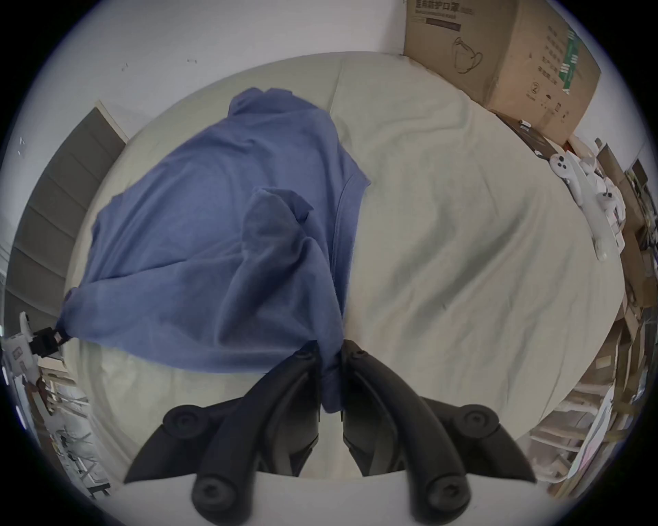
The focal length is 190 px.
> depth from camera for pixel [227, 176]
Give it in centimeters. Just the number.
20.9
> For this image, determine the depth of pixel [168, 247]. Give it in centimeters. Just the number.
18.5
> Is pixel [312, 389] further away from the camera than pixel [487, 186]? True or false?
False
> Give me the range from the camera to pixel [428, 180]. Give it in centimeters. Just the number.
18.6
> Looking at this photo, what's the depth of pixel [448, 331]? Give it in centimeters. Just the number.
13.5
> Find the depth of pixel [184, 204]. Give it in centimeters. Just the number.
20.6
